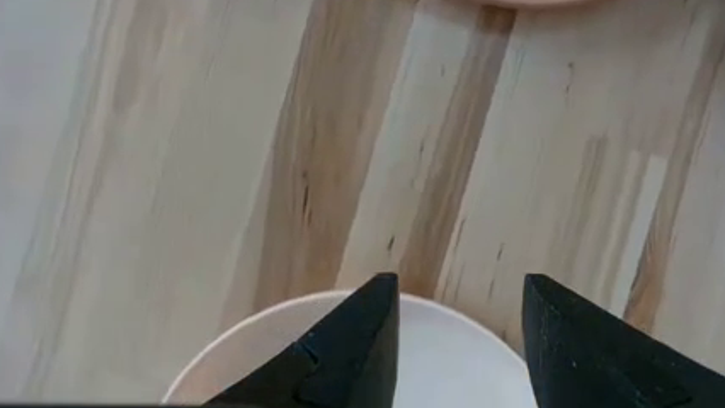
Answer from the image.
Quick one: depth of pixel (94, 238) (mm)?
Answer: 250mm
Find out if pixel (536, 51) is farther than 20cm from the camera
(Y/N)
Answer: Y
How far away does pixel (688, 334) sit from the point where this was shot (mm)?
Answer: 245mm
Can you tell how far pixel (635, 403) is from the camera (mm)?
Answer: 60mm
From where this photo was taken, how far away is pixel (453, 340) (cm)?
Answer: 24.8cm
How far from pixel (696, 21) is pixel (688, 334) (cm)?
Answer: 14.7cm
